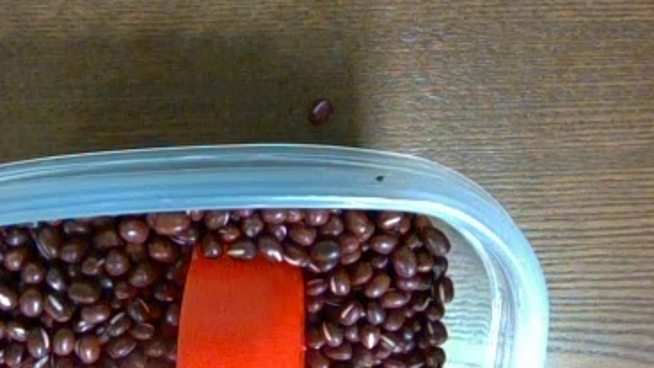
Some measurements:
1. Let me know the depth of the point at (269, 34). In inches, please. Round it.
7 inches
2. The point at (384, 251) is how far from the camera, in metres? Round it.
0.15 metres
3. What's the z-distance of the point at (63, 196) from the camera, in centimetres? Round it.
11 centimetres
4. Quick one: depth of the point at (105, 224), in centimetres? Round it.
14 centimetres
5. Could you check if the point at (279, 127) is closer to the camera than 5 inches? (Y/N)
N
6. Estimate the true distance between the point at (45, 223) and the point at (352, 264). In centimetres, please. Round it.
8 centimetres
